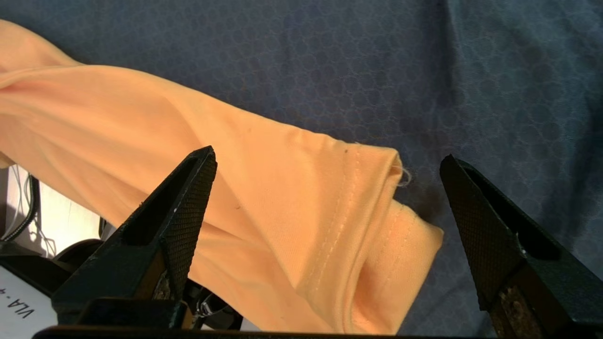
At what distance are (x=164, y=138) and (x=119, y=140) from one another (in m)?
0.03

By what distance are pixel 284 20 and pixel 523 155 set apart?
0.434ft

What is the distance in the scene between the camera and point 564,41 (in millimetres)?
121

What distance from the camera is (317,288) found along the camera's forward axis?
0.13 m

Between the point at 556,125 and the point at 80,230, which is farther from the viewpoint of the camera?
the point at 80,230

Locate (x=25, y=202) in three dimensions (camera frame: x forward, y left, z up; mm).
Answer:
(1311, 1213, -142)

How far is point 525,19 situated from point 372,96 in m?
0.07

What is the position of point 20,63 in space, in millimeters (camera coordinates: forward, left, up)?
(213, 200, 75)

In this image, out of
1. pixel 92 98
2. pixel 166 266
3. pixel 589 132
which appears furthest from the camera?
pixel 92 98

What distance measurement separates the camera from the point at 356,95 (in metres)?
0.15

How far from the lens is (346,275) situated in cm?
12.3

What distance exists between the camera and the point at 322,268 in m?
0.13

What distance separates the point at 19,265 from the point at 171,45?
422 mm

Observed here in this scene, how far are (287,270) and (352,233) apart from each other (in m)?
0.04

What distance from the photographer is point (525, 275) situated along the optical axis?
7.1 centimetres

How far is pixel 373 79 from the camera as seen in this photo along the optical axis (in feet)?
0.49

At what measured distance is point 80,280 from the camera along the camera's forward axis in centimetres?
6.3

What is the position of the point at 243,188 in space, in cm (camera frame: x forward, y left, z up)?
(15.6, 3.1, -1.0)

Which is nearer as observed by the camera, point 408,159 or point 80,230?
point 408,159

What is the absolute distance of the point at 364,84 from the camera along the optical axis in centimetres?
15.1

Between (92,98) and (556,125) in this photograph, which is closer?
(556,125)

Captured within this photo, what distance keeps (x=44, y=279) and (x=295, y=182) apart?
0.43m

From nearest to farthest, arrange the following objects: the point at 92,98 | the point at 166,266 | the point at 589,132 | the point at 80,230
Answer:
the point at 166,266 → the point at 589,132 → the point at 92,98 → the point at 80,230
